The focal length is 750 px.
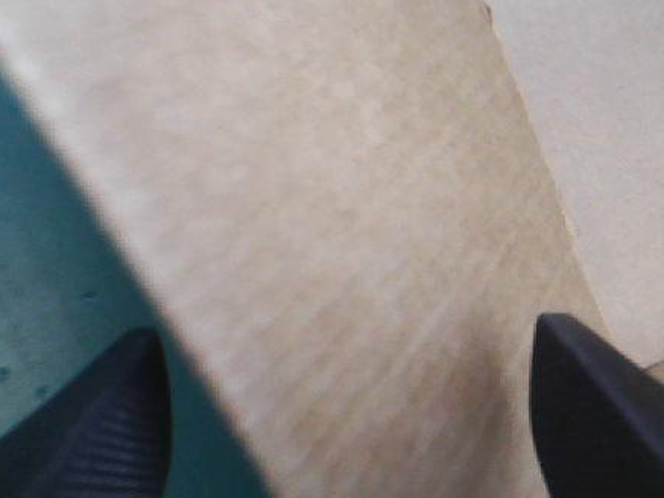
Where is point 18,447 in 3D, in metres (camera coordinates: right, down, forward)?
(-0.034, 0.021, 0.086)

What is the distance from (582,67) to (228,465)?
146mm

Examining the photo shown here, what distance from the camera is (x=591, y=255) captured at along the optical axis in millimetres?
214

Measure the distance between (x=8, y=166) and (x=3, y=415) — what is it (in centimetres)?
6.5

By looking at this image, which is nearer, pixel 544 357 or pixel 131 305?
pixel 544 357

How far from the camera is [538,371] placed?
0.382 feet

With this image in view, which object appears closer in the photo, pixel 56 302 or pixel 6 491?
pixel 6 491

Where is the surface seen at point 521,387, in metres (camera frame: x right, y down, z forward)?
(0.036, 0.026, 0.145)

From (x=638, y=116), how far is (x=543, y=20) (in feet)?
0.126

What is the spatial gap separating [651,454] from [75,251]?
0.153m

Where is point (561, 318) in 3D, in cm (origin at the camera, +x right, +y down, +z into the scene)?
(3.5, 1.1, 11.7)

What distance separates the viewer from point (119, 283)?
7.80 inches

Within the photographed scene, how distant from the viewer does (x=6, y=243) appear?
19.3 cm

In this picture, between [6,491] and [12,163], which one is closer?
[6,491]

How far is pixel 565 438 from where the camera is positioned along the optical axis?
0.106 m

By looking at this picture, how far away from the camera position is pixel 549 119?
0.204 metres

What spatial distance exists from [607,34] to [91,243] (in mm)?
147

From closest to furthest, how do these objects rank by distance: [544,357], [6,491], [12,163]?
[6,491] < [544,357] < [12,163]

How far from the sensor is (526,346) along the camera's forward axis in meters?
0.151

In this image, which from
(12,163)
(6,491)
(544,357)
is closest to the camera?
(6,491)

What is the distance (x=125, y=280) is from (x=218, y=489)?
64mm

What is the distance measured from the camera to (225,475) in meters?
0.214

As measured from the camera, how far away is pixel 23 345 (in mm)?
200
